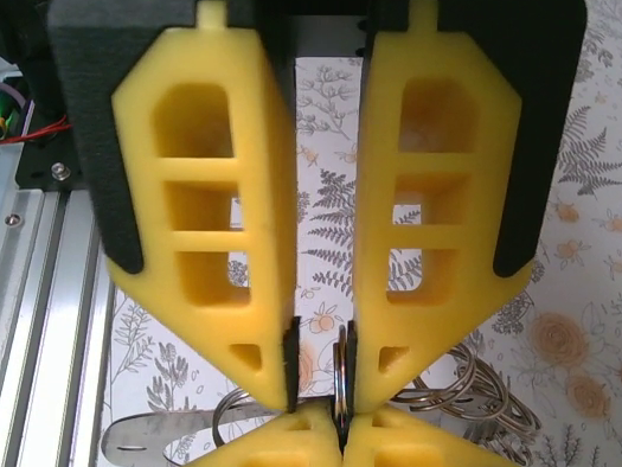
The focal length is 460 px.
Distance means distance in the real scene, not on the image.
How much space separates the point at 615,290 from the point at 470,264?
13.53 inches

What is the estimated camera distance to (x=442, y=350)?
0.075 m

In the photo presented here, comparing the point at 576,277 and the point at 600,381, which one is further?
the point at 576,277

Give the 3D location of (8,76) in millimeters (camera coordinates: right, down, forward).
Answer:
(-284, -148, 451)

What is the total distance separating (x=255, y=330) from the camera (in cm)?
7.5

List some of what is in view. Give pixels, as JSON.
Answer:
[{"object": "keyring", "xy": [340, 378]}]

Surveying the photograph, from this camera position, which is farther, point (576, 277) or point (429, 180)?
point (576, 277)

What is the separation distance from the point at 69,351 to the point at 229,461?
28.6cm

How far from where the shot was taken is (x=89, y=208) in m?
0.371

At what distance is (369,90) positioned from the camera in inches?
2.51

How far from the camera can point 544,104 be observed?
6.1 centimetres

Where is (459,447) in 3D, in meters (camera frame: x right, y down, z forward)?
(0.023, 0.033, 0.068)

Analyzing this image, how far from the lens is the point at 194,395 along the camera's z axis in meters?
0.294

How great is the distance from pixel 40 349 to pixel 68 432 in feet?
0.198

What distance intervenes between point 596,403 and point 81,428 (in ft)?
1.085

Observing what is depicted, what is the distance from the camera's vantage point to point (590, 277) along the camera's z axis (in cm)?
34.4

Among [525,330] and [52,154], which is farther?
[52,154]

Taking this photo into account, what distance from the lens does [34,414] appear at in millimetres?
287
